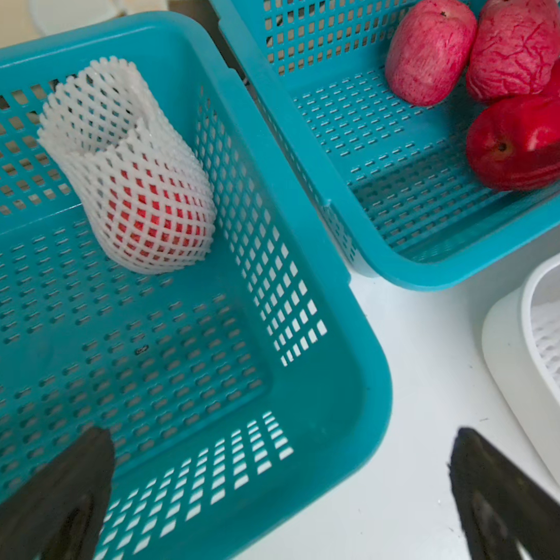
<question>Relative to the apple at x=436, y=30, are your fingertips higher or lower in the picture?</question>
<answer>The fingertips are lower in the picture.</answer>
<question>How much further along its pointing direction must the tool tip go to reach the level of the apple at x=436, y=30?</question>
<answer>Depth-wise, along the approach, the apple at x=436, y=30 lies in front of the fingers by 266mm.</answer>
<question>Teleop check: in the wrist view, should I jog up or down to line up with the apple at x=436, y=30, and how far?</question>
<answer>In the gripper frame, the vertical correction needed to align with the apple at x=436, y=30 is 109mm up.</answer>
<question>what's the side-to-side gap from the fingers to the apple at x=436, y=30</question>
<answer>The TCP must translate sideways to align with the apple at x=436, y=30, by 127mm to the right.</answer>
